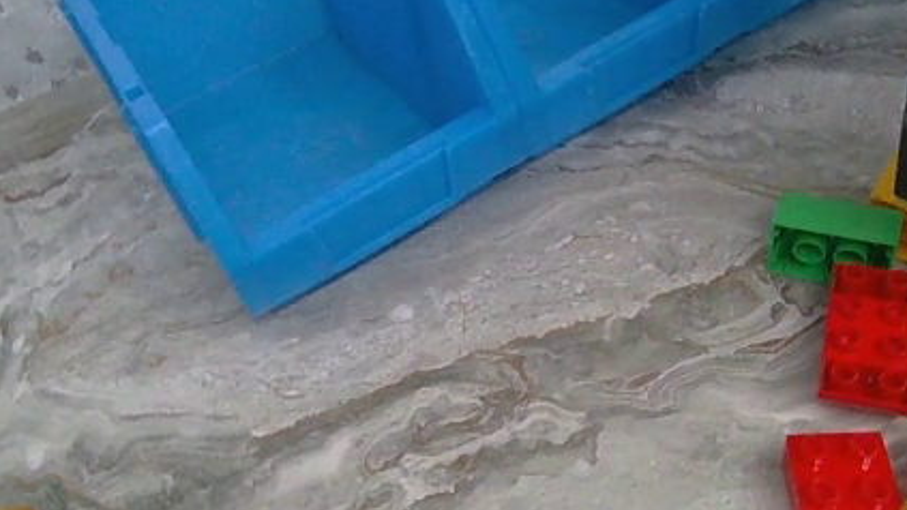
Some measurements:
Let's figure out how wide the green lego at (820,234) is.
0.048 meters.
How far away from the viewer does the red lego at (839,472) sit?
0.282 meters.
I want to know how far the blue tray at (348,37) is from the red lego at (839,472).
0.386 meters.
